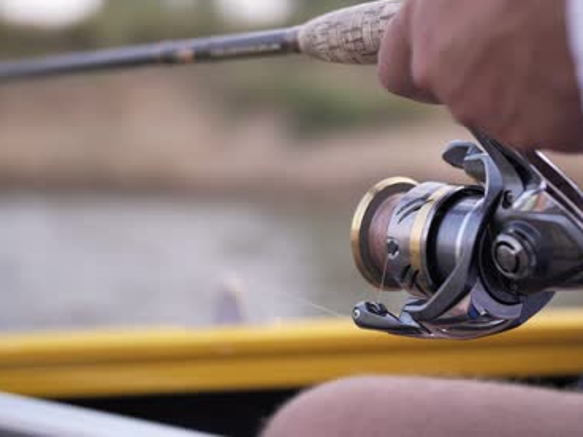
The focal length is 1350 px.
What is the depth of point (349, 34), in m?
0.60
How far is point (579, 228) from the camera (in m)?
0.49
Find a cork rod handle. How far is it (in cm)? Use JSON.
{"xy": [349, 32], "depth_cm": 60.4}
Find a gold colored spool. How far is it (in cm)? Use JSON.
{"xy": [366, 222], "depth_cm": 57.1}
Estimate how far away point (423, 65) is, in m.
0.48
